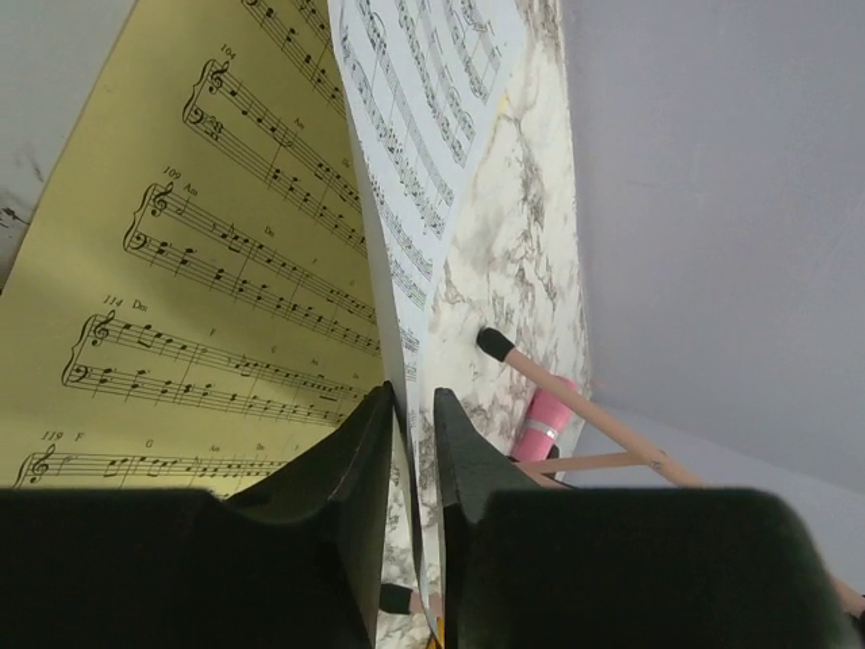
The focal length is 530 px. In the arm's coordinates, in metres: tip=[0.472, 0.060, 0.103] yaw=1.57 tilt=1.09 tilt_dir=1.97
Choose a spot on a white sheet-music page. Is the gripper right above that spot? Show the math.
White sheet-music page: pixel (433, 122)
Going straight down, the gripper lands at: (208, 326)
Gap right in the image ~ 0.150 m
Gap up in the image ~ 0.048 m
Image right, in the arm's axes = (cos(yaw), sin(yaw)) = (cos(1.57), sin(1.57)) = (0.001, 1.000)
Image up, in the arm's axes = (-sin(yaw), cos(yaw)) = (-1.000, 0.001)
Move = gap right * image right + gap up * image up = 0.150 * (0.001, 1.000) + 0.048 * (-1.000, 0.001) = (-0.048, 0.150) m
Target = tip + move = (0.472, 0.060) + (-0.048, 0.150) = (0.424, 0.210) m
Length of the move = sqrt((-0.048)**2 + 0.150**2) = 0.157 m
Lined up (within 0.02 m)? 0.157 >= 0.02, so no
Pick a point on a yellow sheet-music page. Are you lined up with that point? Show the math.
Yellow sheet-music page: pixel (203, 244)
Going straight down, the gripper lands at: (208, 326)
Gap right in the image ~ 0.005 m
Gap up in the image ~ 0.029 m
Image right, in the arm's axes = (cos(yaw), sin(yaw)) = (cos(1.57), sin(1.57)) = (0.001, 1.000)
Image up, in the arm's axes = (-sin(yaw), cos(yaw)) = (-1.000, 0.001)
Move = gap right * image right + gap up * image up = 0.005 * (0.001, 1.000) + 0.029 * (-1.000, 0.001) = (-0.029, 0.005) m
Target = tip + move = (0.472, 0.060) + (-0.029, 0.005) = (0.443, 0.065) m
Length of the move = sqrt((-0.029)**2 + 0.005**2) = 0.029 m
Lined up (within 0.02 m)? 0.029 >= 0.02, so no
